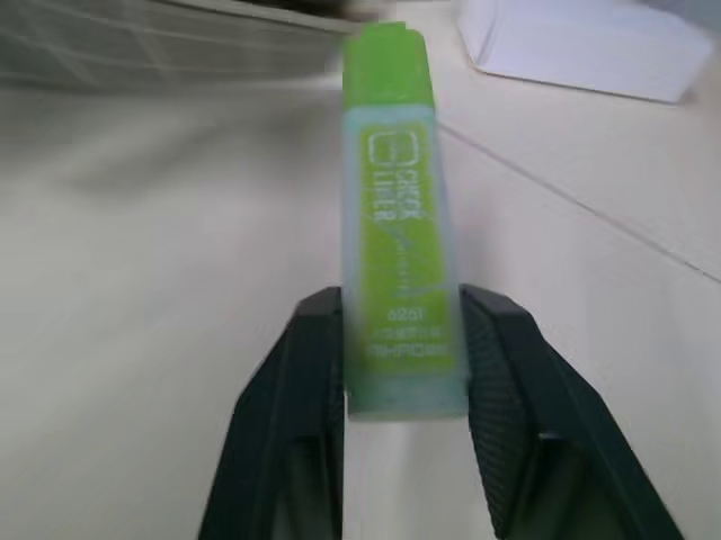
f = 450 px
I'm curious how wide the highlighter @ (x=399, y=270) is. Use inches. It's about 0.9 in across.
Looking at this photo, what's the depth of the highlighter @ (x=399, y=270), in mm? Looks like 88 mm.
